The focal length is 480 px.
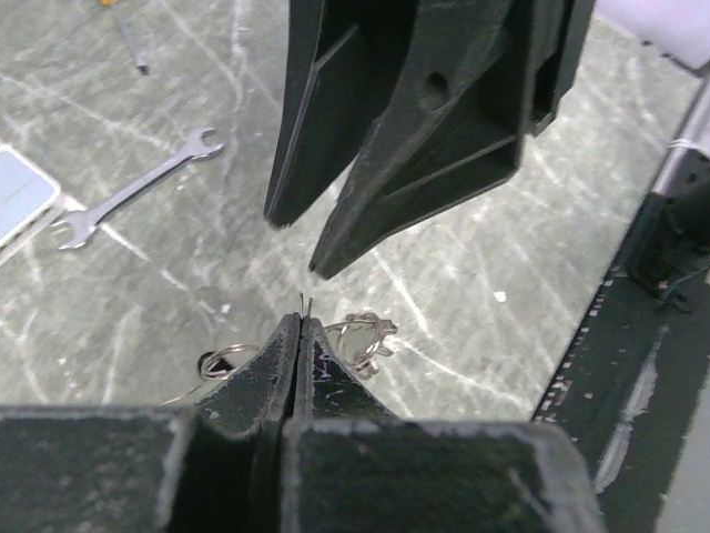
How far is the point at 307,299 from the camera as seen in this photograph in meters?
0.407

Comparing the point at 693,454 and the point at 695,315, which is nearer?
the point at 693,454

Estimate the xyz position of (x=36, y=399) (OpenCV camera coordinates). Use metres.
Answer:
(-0.234, 0.097, 0.333)

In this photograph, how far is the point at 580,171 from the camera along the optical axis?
52.2cm

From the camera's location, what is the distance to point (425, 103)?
125 millimetres

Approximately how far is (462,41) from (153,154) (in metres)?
0.385

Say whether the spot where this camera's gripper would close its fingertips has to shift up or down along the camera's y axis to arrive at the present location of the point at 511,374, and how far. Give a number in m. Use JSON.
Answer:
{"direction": "down", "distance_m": 0.074}

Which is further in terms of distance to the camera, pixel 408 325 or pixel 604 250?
pixel 604 250

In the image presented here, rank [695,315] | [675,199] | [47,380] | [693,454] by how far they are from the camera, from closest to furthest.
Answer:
[47,380] < [693,454] < [695,315] < [675,199]

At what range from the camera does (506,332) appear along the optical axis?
43.0cm

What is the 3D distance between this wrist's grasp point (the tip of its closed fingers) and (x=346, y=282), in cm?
27.0

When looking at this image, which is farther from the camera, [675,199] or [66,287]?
[675,199]

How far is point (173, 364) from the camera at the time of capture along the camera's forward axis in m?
0.363

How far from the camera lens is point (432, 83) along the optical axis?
123 mm

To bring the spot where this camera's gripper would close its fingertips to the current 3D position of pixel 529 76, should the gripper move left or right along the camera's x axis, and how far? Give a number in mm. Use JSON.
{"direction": "right", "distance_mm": 62}

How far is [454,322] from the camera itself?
1.392 feet

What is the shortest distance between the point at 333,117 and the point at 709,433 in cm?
45.1

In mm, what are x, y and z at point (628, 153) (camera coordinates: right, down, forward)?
(301, -124, 546)

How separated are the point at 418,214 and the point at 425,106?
0.054 m

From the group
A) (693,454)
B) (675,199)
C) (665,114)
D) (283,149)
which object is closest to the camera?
(283,149)

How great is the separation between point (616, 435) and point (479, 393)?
0.120 meters

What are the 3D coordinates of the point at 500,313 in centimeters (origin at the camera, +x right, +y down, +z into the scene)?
(13.0, 4.2, 43.7)

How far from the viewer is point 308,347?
112 millimetres

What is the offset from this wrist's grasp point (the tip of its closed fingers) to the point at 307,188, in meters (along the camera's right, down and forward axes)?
(-0.003, -0.049, 0.037)

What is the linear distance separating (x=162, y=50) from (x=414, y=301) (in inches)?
14.07

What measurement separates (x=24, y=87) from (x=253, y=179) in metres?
0.235

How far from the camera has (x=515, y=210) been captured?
484 mm
